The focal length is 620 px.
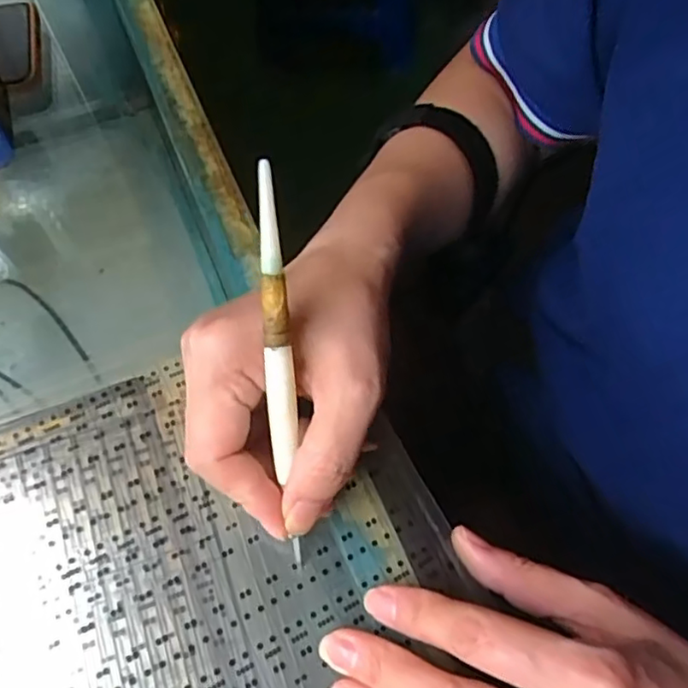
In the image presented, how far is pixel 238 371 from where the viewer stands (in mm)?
213

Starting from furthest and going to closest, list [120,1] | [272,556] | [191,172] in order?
[120,1] → [191,172] → [272,556]

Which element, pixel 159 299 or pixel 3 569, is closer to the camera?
pixel 3 569

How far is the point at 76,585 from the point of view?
0.766 feet

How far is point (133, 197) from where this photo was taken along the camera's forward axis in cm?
54.9

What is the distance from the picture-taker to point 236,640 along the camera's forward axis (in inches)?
8.98

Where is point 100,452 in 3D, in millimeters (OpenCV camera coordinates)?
(-101, 45, 257)

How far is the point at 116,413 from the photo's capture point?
26.5cm

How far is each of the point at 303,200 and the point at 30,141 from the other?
123.4 centimetres

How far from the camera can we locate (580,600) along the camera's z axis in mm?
229

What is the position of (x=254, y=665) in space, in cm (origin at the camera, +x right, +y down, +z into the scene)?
(-3.3, 11.8, 22.5)

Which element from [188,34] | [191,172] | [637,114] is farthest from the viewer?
[188,34]

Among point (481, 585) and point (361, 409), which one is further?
point (481, 585)

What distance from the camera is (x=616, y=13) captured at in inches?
10.94

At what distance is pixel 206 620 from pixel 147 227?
382 millimetres

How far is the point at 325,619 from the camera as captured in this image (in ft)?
0.764

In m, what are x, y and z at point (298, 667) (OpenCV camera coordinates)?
(-0.017, 0.118, 0.225)

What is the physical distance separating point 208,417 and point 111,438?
0.071 metres

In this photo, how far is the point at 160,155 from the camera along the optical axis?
56.5cm

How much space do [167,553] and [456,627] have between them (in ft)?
0.371

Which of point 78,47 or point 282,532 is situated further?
point 78,47

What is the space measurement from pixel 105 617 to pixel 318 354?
0.126m

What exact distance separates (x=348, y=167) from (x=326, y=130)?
14.1 cm
